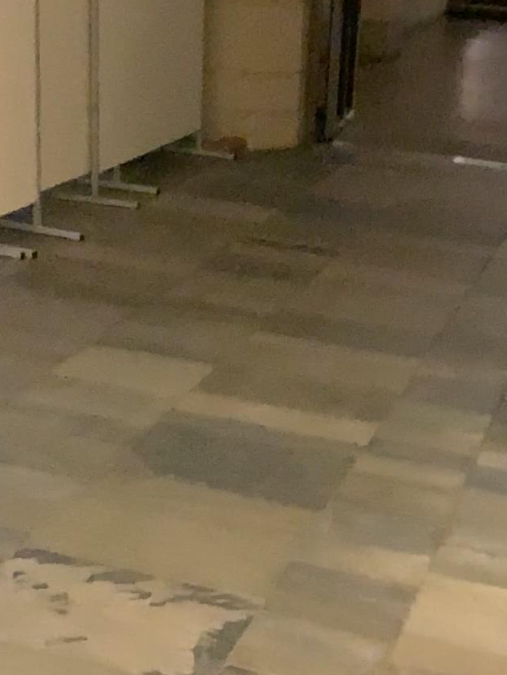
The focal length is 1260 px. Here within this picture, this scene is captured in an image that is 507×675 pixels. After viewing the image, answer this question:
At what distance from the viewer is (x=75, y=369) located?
157 inches

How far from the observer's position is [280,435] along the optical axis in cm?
360

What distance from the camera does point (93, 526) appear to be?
3.08 m

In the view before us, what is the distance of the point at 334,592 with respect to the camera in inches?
113

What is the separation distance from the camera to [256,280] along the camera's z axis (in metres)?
4.88

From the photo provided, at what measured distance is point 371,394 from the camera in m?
3.92

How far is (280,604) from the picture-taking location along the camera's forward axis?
2.81 m

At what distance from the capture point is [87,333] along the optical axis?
429 cm
